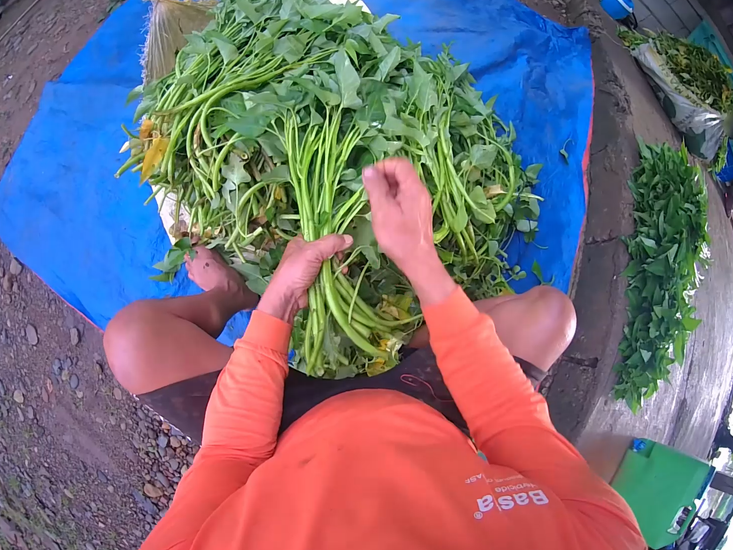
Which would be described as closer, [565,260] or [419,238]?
[419,238]

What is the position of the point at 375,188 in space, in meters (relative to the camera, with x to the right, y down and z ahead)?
(0.010, -0.102, 0.358)

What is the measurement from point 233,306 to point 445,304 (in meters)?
0.466

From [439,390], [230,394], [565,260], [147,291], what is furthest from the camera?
[565,260]

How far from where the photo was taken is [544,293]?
43.7 centimetres

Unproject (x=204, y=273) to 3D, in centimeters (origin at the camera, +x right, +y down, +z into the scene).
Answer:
(-39.6, -0.6, 68.7)

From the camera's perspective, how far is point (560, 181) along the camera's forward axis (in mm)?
931

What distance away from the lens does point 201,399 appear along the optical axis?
13.20 inches

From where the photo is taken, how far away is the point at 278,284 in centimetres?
41.1

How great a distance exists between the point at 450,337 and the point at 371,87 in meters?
0.410

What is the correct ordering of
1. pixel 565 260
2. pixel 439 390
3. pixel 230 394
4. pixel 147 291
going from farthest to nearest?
pixel 565 260, pixel 147 291, pixel 439 390, pixel 230 394

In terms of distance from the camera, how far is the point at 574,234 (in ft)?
3.010

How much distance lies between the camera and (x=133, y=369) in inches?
11.00

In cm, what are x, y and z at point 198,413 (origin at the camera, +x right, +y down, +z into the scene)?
(-21.7, 17.7, 32.7)

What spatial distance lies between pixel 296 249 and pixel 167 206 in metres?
0.497

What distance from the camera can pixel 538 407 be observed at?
0.308m

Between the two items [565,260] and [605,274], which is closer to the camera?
[605,274]

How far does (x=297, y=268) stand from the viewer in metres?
0.416

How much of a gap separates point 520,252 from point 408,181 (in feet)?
2.243

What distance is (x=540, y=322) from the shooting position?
0.426 metres

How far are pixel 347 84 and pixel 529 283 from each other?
0.779m

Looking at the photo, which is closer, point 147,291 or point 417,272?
point 417,272

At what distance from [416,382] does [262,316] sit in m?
0.263
